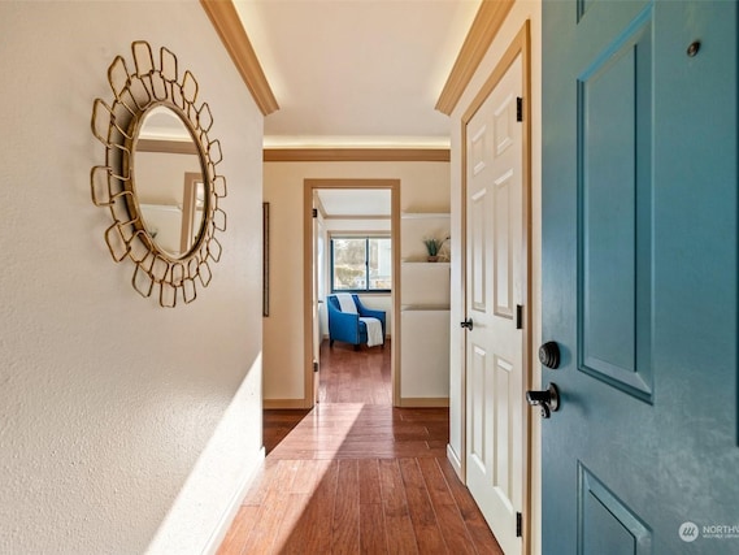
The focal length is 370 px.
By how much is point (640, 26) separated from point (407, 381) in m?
3.11

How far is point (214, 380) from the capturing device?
5.23 feet

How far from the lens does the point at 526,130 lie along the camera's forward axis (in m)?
1.39

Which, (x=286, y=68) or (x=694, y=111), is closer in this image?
(x=694, y=111)

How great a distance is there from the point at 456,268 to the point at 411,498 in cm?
134

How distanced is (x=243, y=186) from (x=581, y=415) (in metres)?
1.86

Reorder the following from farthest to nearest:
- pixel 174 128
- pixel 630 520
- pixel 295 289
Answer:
pixel 295 289 → pixel 174 128 → pixel 630 520

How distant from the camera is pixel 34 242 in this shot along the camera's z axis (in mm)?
702

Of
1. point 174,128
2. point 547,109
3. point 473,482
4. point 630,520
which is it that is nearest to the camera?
point 630,520

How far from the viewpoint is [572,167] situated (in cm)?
80

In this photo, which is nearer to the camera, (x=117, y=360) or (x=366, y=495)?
(x=117, y=360)

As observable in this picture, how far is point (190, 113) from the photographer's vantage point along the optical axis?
1.36 meters

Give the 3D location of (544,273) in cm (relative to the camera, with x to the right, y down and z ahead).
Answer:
(43, -1, 91)

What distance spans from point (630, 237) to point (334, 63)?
199cm

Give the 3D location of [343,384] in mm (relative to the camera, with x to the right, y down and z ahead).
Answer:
(-302, 1219, 4184)

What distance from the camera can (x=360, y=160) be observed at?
3404mm

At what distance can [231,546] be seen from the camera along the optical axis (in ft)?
5.38

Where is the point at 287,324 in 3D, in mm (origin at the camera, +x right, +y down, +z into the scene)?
(-766, 437, 3396)

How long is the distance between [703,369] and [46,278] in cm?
112

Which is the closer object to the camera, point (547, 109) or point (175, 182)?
point (547, 109)

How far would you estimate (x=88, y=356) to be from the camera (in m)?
0.84

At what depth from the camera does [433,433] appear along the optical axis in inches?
113

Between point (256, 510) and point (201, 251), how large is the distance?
1.39 metres
